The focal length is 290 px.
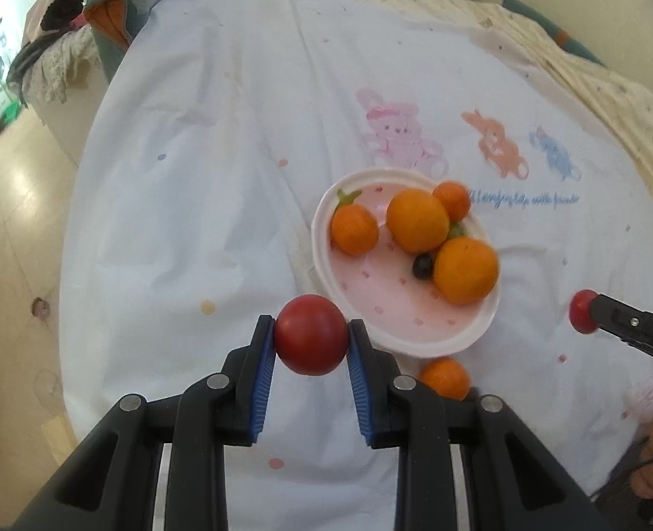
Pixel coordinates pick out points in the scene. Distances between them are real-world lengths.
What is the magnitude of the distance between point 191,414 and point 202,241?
0.19 meters

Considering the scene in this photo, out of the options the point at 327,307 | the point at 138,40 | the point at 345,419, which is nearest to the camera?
the point at 327,307

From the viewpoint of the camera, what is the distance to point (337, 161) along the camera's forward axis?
30.8cm

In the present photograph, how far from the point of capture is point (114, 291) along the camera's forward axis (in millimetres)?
196

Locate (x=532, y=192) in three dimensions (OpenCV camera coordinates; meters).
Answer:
(0.302, -0.101, 0.343)

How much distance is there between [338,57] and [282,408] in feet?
1.57

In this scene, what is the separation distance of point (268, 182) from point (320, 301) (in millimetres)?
190

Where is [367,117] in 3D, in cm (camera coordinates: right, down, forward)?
(5.7, -19.5, 35.3)

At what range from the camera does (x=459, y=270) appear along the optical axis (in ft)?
0.78

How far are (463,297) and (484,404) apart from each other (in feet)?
0.62

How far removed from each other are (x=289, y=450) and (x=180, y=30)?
501mm

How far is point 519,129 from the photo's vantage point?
401 mm

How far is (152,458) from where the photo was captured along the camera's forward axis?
0.05 m

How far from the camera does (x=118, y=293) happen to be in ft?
0.64

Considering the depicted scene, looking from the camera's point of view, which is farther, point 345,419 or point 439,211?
point 439,211

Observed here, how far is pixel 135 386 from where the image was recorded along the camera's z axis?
6.80 inches

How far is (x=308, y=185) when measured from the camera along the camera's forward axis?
0.29 metres

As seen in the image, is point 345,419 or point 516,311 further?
point 516,311

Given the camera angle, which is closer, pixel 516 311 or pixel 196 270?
pixel 196 270

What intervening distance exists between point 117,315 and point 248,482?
0.525 ft

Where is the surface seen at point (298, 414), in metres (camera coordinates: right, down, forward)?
(-0.019, 0.107, 0.191)

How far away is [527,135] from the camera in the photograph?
1.311 feet

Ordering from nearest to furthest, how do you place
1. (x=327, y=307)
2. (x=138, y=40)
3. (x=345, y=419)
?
(x=327, y=307), (x=345, y=419), (x=138, y=40)
